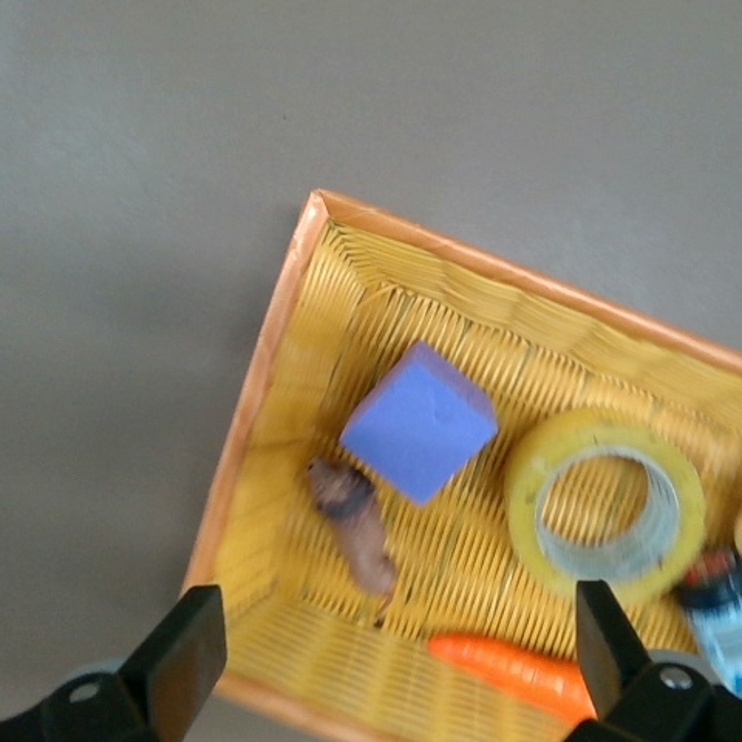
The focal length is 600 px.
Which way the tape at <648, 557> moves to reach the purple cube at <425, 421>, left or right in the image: left.
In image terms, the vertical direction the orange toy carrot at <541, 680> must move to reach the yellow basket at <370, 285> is up.
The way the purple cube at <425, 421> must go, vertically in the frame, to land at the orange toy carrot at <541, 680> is down.
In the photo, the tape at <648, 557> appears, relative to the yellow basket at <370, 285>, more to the right.
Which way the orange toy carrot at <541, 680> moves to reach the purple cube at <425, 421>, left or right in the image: left.
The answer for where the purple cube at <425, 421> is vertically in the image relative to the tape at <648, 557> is up.
